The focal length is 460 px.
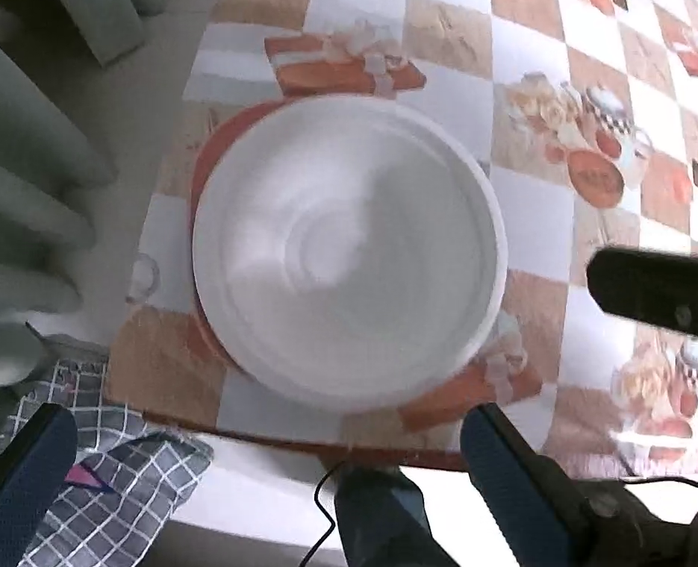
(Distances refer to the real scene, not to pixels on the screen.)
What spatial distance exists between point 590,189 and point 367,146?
0.158 metres

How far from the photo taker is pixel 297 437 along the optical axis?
0.233 m

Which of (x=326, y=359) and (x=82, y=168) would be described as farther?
(x=82, y=168)

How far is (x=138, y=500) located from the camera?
628mm

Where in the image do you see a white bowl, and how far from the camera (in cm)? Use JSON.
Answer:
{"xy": [347, 262], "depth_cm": 22.3}

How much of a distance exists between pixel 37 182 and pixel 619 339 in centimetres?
82.4

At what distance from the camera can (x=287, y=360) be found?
198 millimetres

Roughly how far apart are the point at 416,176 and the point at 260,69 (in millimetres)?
116

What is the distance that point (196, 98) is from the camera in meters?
0.243

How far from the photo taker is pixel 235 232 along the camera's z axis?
202 millimetres

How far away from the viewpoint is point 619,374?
25.1 cm

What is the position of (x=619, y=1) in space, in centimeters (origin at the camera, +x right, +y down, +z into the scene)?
(25.8, -24.6, 30.8)

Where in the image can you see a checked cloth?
(108, 508)

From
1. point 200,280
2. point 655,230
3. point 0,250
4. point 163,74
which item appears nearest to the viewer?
point 200,280

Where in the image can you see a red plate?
(216, 150)

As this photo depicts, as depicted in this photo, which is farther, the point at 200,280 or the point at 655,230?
the point at 655,230

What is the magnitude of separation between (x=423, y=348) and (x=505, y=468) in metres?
0.118

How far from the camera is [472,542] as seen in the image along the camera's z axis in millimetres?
787

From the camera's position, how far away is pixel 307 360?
200 millimetres

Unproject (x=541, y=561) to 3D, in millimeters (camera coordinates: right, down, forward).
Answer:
(39, 52, 72)
